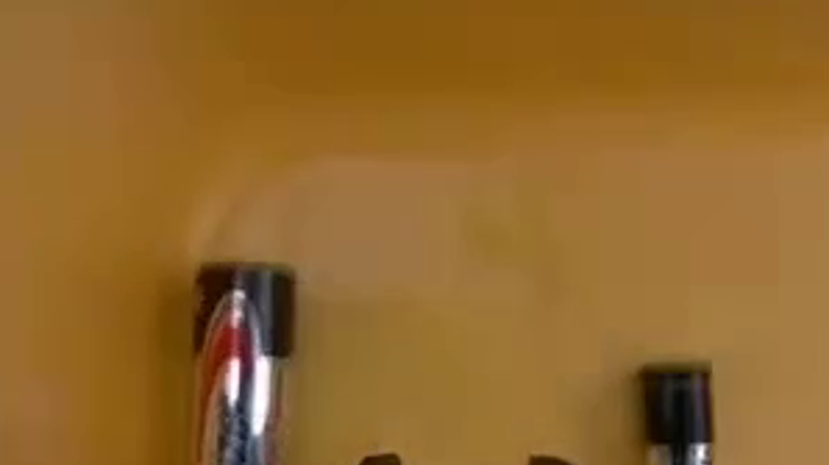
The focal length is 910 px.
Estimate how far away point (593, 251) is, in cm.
13.6
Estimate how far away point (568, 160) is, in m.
0.136
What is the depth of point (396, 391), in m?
0.134
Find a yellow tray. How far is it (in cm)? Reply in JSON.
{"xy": [827, 140], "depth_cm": 13.9}
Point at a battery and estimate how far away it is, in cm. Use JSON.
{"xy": [246, 299], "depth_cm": 13.0}
